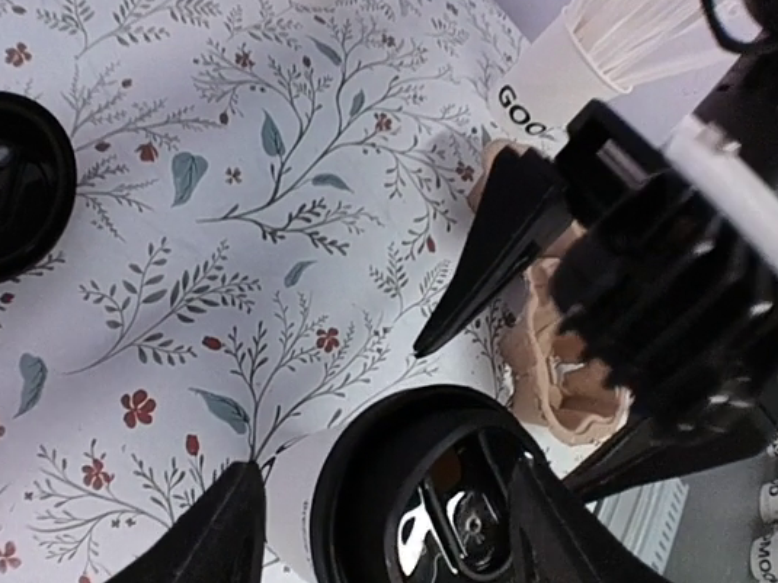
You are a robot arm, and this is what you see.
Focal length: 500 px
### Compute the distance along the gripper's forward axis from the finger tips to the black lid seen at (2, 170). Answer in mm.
114 mm.

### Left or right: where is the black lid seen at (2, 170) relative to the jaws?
Left.

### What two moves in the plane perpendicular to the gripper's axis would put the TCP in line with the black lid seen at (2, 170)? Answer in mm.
180 mm left / 36 mm up.

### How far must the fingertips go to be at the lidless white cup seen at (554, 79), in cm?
35.1 cm.

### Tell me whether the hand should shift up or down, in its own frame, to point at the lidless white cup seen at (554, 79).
Up.

